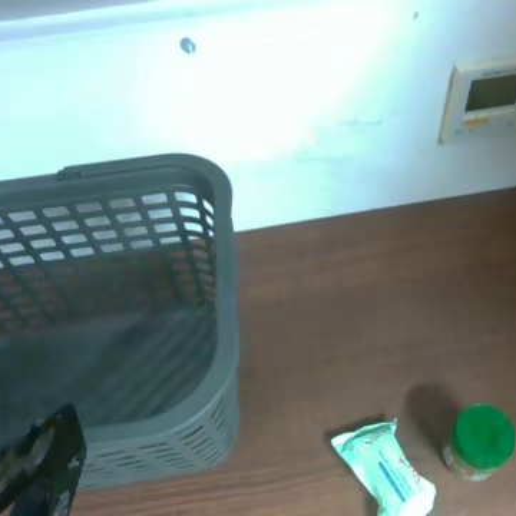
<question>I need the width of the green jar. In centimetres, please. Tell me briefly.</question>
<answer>6.1 cm</answer>
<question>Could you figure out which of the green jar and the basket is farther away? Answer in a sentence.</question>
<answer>I'd go with the basket.</answer>
